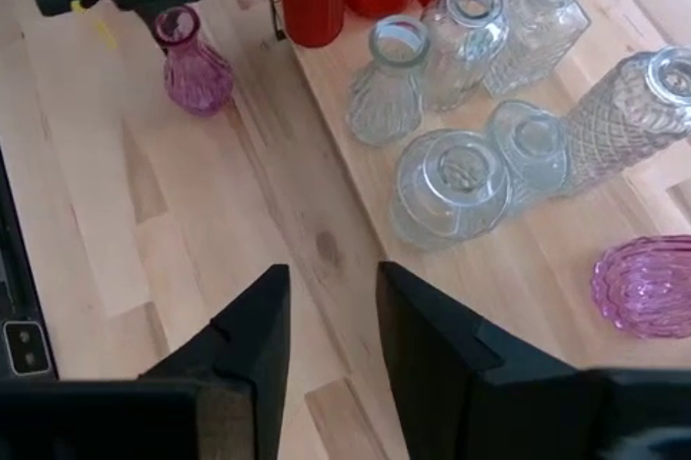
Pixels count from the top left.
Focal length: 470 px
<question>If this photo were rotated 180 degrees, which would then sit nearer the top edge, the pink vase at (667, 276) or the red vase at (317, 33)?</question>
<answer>the pink vase</answer>
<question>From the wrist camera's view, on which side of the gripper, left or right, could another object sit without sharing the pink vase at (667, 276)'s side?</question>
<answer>left</answer>
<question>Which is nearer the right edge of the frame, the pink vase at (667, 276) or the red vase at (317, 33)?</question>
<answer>the pink vase</answer>
